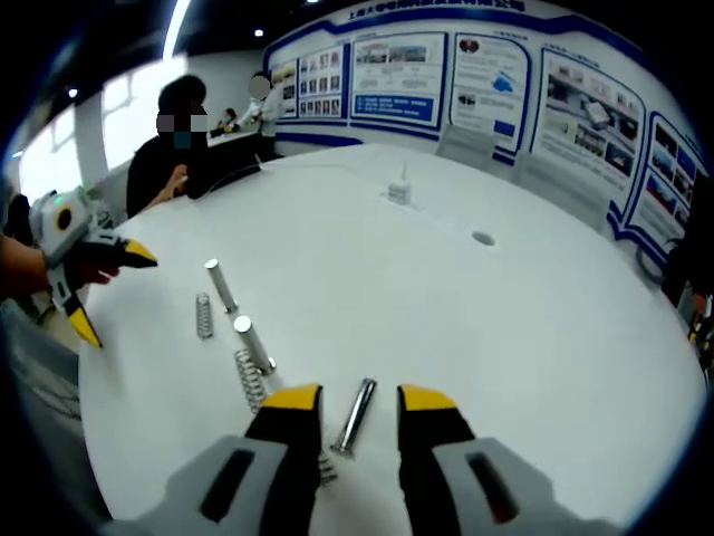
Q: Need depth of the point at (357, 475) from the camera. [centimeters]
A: 10.9
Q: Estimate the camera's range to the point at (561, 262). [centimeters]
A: 30.9
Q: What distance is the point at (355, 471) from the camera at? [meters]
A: 0.111
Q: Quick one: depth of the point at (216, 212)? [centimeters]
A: 38.3
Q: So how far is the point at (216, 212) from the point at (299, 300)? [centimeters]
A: 31.0
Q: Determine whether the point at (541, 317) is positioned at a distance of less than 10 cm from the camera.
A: No.
